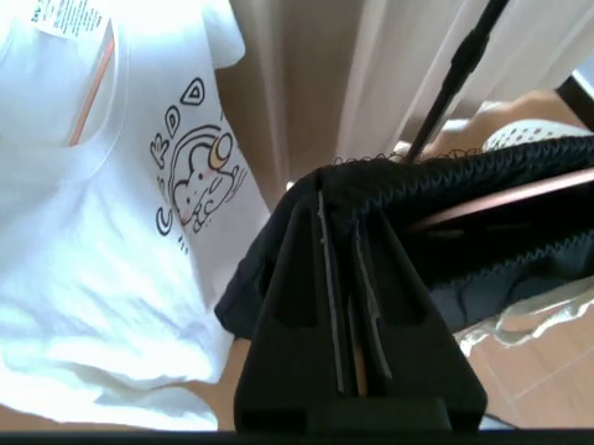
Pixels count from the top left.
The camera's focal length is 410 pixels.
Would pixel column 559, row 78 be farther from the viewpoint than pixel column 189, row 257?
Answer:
Yes.
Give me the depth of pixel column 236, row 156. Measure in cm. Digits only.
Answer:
58
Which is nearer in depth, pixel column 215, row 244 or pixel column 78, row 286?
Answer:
pixel column 78, row 286
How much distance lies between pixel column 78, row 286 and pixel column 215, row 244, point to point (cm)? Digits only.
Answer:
42
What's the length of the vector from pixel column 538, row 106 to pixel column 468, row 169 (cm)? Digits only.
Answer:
165
